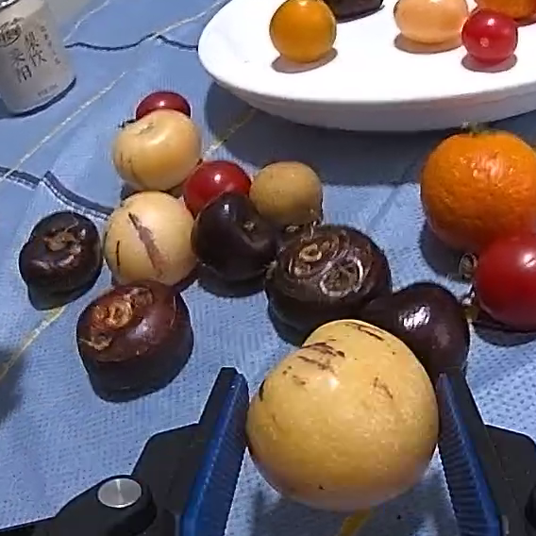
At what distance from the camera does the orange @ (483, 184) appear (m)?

0.180 m.

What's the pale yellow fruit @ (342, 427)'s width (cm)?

3.7 cm.

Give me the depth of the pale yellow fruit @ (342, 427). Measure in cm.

10.1 cm.

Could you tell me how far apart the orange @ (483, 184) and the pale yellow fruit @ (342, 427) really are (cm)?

10.4 cm.

